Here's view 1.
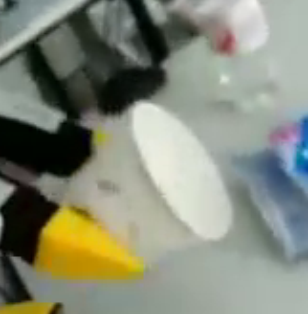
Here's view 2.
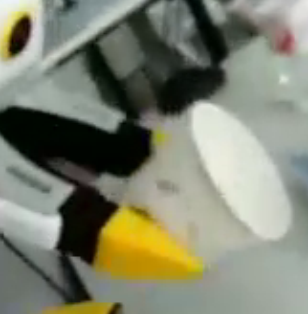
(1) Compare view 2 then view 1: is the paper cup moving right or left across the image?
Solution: left
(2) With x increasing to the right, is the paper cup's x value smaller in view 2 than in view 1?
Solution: no
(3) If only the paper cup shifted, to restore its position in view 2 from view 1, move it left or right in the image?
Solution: right
